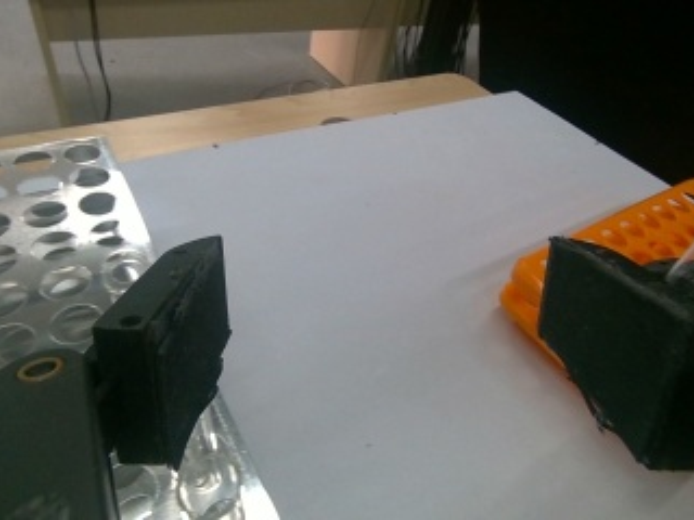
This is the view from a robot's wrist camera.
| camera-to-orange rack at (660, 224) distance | 0.34 meters |
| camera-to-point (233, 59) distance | 2.12 meters |
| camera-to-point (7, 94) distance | 1.65 meters |
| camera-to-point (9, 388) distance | 0.06 meters |
